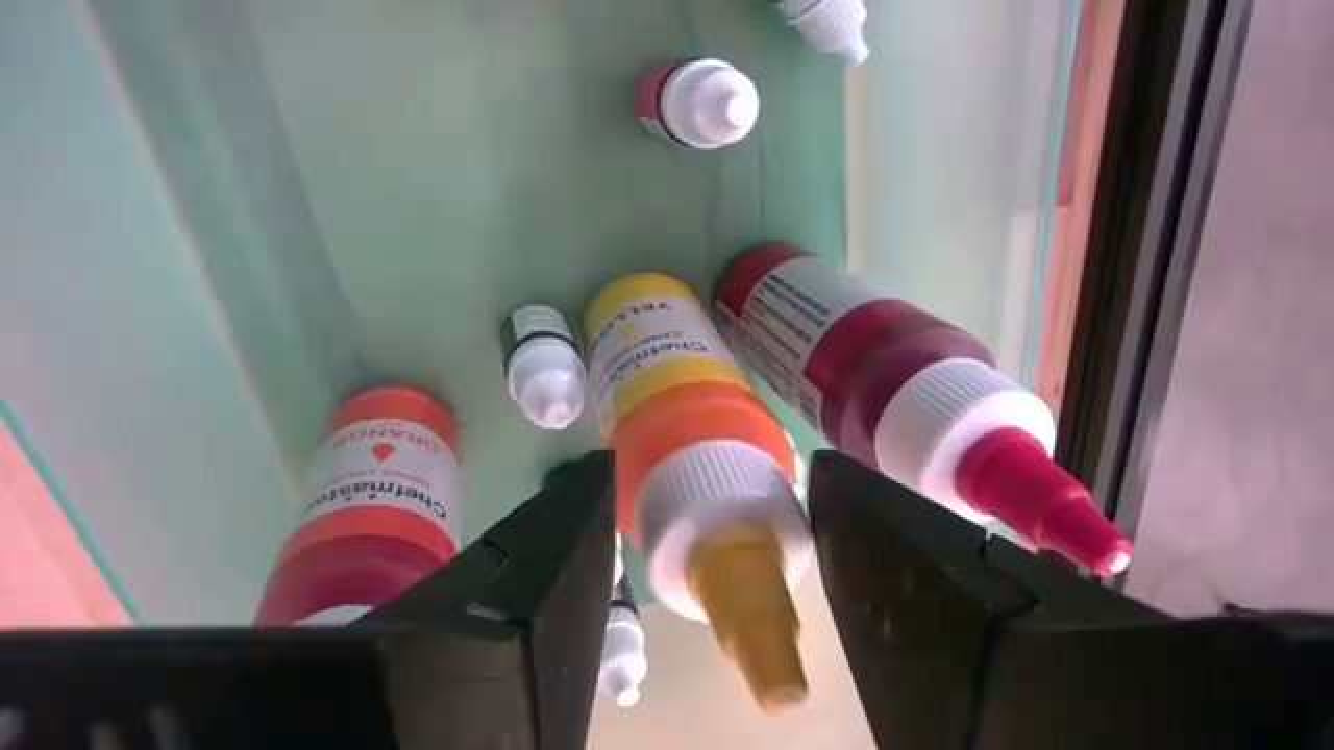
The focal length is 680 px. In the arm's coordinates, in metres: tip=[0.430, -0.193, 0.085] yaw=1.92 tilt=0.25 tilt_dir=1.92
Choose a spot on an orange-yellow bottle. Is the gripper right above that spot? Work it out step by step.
Orange-yellow bottle: at (711, 513)
Going straight down, the gripper lands at: (731, 489)
Gap right in the picture ≈ -0.008 m
Gap up in the picture ≈ 0.005 m (as if seen from straight overhead; perspective puts the point's pixel below the landing spot)
Picture right, in the arm's axes = (cos(yaw), sin(yaw)) = (cos(1.92), sin(1.92)) = (-0.342, 0.940)
Picture up, in the arm's axes = (-sin(yaw), cos(yaw)) = (-0.940, -0.342)
Move = gap right × picture right + gap up × picture up = -0.008 × (-0.342, 0.940) + 0.005 × (-0.940, -0.342) = (-0.002, -0.009) m
Goal = tip + move = (0.430, -0.193) + (-0.002, -0.009) = (0.428, -0.202) m
Length of the move = √((-0.002)² + (-0.009)²) = 0.009 m
Lined up (within 0.02 m)? 0.009 < 0.02, so yes
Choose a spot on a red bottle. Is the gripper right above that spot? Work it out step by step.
Red bottle: at (882, 373)
Going straight down, the gripper lands at: (731, 489)
Gap right in the picture ≈ 0.032 m
Gap up in the picture ≈ 0.013 m
Picture right, in the arm's axes = (cos(yaw), sin(yaw)) = (cos(1.92), sin(1.92)) = (-0.342, 0.940)
Picture up, in the arm's axes = (-sin(yaw), cos(yaw)) = (-0.940, -0.342)
Move = gap right × picture right + gap up × picture up = 0.032 × (-0.342, 0.940) + 0.013 × (-0.940, -0.342) = (-0.023, 0.026) m
Goal = tip + move = (0.430, -0.193) + (-0.023, 0.026) = (0.407, -0.167) m
Length of the move = √((-0.023)² + 0.026²) = 0.035 m
Lined up (within 0.02 m)? 0.035 ≥ 0.02, so no
